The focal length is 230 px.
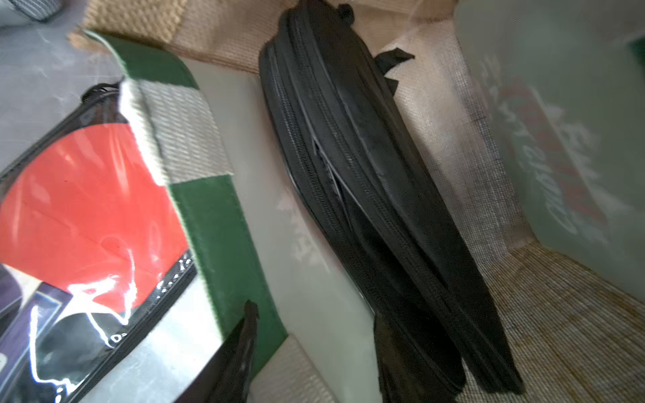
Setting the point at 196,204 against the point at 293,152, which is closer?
the point at 196,204

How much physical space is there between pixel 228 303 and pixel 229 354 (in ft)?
0.055

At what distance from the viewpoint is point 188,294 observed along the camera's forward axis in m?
0.240

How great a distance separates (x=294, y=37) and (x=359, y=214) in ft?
0.337

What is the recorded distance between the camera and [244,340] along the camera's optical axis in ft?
0.251

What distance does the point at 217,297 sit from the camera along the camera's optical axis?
0.082 metres

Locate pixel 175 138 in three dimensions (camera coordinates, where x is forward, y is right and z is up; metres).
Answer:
(0.086, -0.054, 0.021)

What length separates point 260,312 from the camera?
91 millimetres

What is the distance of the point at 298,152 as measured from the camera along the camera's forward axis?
131mm

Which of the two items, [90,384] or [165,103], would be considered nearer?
[165,103]

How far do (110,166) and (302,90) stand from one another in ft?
0.670

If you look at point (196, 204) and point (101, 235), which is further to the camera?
point (101, 235)

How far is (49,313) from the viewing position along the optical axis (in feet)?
0.638

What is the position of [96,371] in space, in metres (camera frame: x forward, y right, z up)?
(0.212, -0.206, -0.152)

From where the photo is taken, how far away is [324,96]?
0.420ft

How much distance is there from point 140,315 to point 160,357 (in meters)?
0.054

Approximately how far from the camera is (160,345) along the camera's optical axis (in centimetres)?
23.2

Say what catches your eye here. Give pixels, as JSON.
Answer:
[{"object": "canvas bag", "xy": [215, 227]}]
